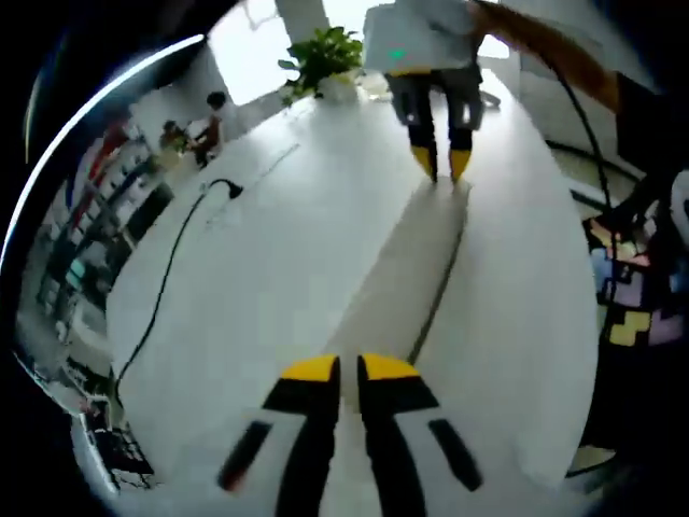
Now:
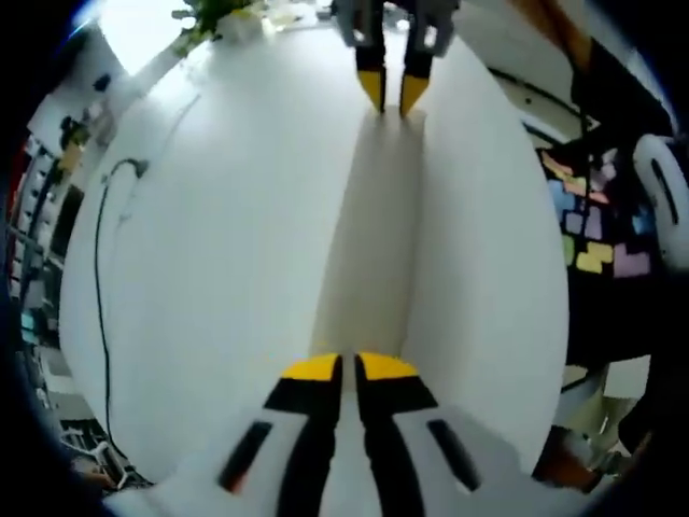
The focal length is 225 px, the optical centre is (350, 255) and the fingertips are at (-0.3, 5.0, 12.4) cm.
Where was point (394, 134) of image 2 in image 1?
[443, 200]
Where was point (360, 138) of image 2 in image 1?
[411, 200]
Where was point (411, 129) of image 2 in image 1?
[459, 197]
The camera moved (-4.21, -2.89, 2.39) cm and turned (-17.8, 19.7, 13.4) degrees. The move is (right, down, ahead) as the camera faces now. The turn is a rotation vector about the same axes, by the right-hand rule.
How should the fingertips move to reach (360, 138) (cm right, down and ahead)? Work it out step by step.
In image 1: (411, 200)
Lens distortion: small
Without the rotation = (411, 200) rotated by (17.8, -19.7, -13.4) degrees = (310, 114)
Parallax in x = 310 − 360 = -50 px
Pixels from centre = 310 − 350 = -40 px
Depth = (focal length × move right − pixels from centre × move ahead) ÷ parallax = (225 × (-4.21) − (-40) × 2.39) ÷ (-50) = (-947.25 − (-95.6)) ÷ (-50) = -851.65 ÷ (-50) = 17.0 cm
Right of the camera ≈ 0.8 cm
Down from the camera ≈ -9.8 cm
Offset = (right, down, depth) − fingertips = (0.8, -9.8, 17.0) − (-0.3, 5.0, 12.4) = (1.1, -14.8, 4.6) cm
Would the fingertips close on that exact spot? no
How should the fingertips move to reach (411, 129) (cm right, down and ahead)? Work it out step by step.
In image 1: (459, 197)
Lens distortion: noticeable, but triangulation still works here
Without the rotation = (459, 197) rotated by (17.8, -19.7, -13.4) degrees = (358, 106)
Parallax in x = 358 − 411 = -53 px
Pixels from centre = 358 − 350 = 8 px
Depth = (focal length × move right − pixels from centre × move ahead) ÷ parallax = (225 × (-4.21) − 8 × 2.39) ÷ (-53) = (-947.25 − 19.12) ÷ (-53) = -966.37 ÷ (-53) = 18.2 cm
Right of the camera ≈ 5.7 cm
Down from the camera ≈ -11.8 cm
Offset = (right, down, depth) − fingertips = (5.7, -11.8, 18.2) − (-0.3, 5.0, 12.4) = (6.0, -16.8, 5.8) cm
Would the fingertips close on that exact spot? no
